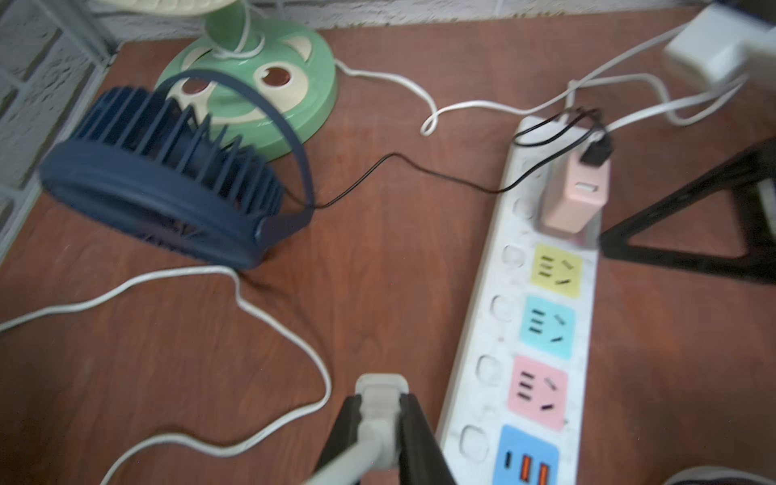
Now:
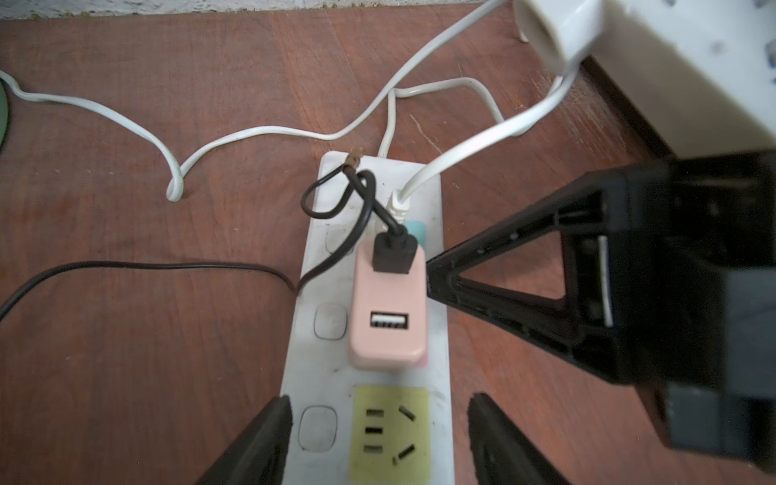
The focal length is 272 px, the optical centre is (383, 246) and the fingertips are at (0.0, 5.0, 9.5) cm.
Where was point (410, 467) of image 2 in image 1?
[566, 287]
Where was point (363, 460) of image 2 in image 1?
[537, 277]
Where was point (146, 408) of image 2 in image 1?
[408, 236]
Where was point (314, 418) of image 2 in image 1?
[511, 251]
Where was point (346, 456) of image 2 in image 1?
[528, 272]
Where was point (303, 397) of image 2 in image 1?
[505, 240]
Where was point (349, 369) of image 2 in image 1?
[534, 233]
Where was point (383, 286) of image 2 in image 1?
[585, 171]
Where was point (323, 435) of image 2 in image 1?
[516, 259]
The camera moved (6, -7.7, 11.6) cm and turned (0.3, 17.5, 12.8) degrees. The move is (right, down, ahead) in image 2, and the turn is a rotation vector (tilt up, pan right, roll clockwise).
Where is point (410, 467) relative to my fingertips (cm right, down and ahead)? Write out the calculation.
Same point in image 1: (566, 287)
Lens distortion: small
With the camera's turn undone = (566, 287) rotated by (-0.3, -17.5, -12.8) degrees = (468, 255)
Parallax in y = 255 - 467 = -212 px
Pixels from centre = 255 - 246 = 9 px
Depth = (focal length × move down - pixels from centre × move ahead) / parallax = (272 × (-7.7) - 9 × 11.6) / (-212) = (-2094.4 - 104.4) / (-212) = -2198.8 / (-212) = 10.4 cm
Right of the camera ≈ 1.0 cm
Down from the camera ≈ 8.0 cm
Offset = (right, down, depth) - fingertips = (1.0, 8.0, 10.4) - (0.0, 5.0, 9.5) = (1.0, 3.0, 0.9) cm
Between the fingers? no
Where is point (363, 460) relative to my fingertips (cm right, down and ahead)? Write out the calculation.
Same point in image 1: (537, 277)
Lens distortion: small
With the camera's turn undone = (537, 277) rotated by (-0.3, -17.5, -12.8) degrees = (444, 253)
Parallax in y = 253 - 460 = -207 px
Pixels from centre = 253 - 246 = 7 px
Depth = (focal length × move down - pixels from centre × move ahead) / parallax = (272 × (-7.7) - 7 × 11.6) / (-207) = (-2094.4 - 81.2) / (-207) = -2175.6 / (-207) = 10.5 cm
Right of the camera ≈ -0.8 cm
Down from the camera ≈ 7.8 cm
Offset = (right, down, depth) - fingertips = (-0.8, 7.8, 10.5) - (0.0, 5.0, 9.5) = (-0.8, 2.8, 1.0) cm
Between the fingers? no
